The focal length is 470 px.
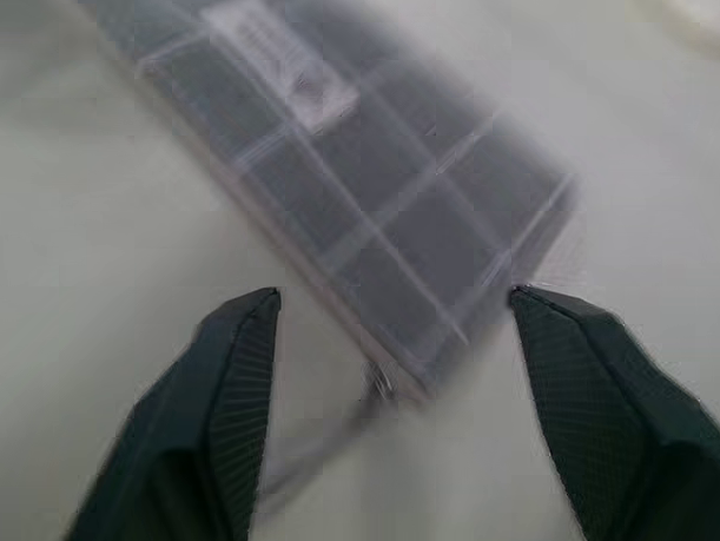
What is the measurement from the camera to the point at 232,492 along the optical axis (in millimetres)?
65

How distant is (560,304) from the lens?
0.084 metres

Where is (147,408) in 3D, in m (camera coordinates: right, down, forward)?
(-0.028, 0.018, 0.062)

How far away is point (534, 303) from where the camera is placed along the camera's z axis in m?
0.092

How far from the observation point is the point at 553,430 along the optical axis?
0.266 feet

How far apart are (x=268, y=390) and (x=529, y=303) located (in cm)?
5.4

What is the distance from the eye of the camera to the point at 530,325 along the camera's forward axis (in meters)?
0.094

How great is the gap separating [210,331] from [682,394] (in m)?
0.069

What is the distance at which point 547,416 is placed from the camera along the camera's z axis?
0.275 feet

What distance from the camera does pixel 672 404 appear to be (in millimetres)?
61

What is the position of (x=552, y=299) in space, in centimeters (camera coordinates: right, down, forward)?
(3.7, 0.6, 8.9)

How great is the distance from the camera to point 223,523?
0.063 metres

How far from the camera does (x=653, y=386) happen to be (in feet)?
0.210

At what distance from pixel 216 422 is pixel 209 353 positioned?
0.012 metres

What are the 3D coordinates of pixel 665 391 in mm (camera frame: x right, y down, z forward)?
(42, 17, 63)
